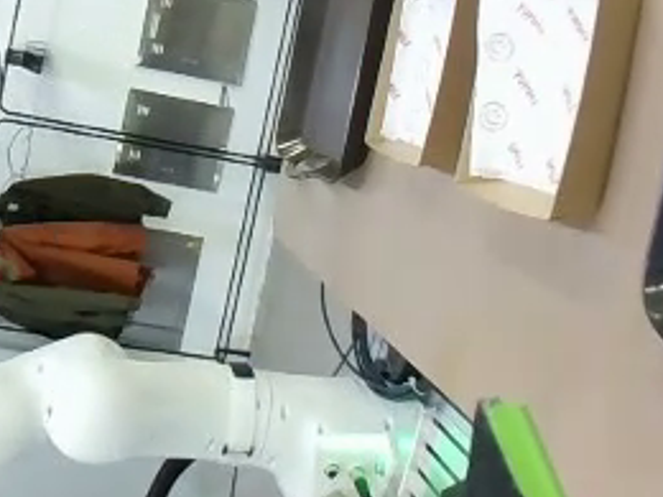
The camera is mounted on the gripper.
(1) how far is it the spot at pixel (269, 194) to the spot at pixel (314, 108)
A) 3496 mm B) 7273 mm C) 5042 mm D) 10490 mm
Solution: A)
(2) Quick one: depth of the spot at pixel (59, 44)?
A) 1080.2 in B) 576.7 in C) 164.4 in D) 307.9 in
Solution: C)
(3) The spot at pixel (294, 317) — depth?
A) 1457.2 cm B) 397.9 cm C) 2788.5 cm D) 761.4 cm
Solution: B)
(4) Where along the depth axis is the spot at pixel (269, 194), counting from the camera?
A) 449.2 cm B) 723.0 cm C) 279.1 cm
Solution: A)
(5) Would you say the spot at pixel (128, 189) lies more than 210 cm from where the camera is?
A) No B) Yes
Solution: B)
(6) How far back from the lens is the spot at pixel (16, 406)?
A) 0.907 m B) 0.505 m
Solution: A)
